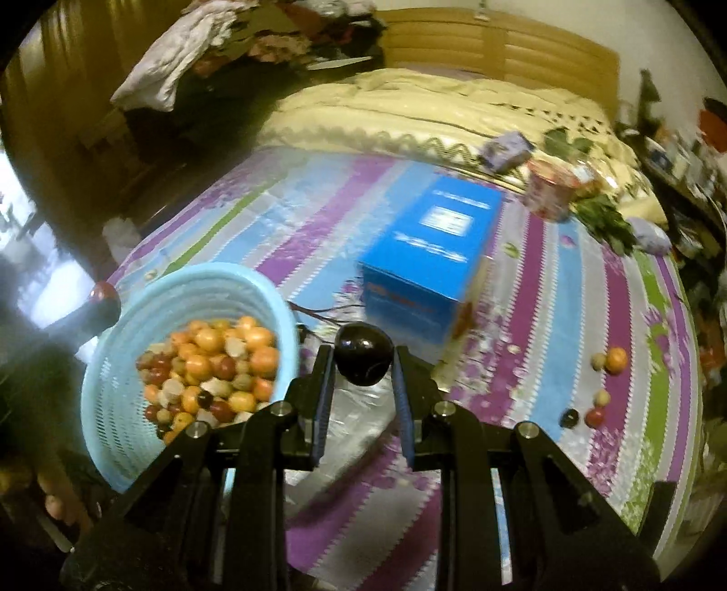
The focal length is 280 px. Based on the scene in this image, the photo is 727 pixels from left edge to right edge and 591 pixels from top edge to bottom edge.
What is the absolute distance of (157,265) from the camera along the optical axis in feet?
1.796

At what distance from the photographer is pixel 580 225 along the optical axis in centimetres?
49.2

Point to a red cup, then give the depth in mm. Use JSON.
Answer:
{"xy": [550, 189], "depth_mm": 456}

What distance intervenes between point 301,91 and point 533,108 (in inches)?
40.23

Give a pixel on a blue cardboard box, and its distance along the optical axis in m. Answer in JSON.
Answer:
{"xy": [427, 259], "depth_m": 0.210}

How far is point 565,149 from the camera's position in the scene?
558 mm

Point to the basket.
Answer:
(109,409)

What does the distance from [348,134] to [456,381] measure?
2.439 feet

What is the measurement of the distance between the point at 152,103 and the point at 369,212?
3.616 feet

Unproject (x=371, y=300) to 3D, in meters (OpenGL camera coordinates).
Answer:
(0.011, -0.010, -0.240)

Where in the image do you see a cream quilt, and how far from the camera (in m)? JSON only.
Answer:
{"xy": [432, 114], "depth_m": 0.774}

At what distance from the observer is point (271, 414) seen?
7.6 cm

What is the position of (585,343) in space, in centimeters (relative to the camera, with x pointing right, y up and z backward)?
(35.7, -8.6, -32.6)

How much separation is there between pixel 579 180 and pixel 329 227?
629mm

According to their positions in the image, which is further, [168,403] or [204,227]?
[204,227]

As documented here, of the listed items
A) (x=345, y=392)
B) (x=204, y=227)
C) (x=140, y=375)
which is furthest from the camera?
(x=204, y=227)

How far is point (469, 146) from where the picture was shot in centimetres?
62.3

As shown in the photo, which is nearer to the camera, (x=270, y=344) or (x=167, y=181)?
(x=270, y=344)

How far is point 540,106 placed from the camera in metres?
0.799

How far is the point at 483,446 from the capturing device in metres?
0.060

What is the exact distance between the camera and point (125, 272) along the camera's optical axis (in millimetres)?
537

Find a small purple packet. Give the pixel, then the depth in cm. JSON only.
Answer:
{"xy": [507, 150], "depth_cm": 56.2}
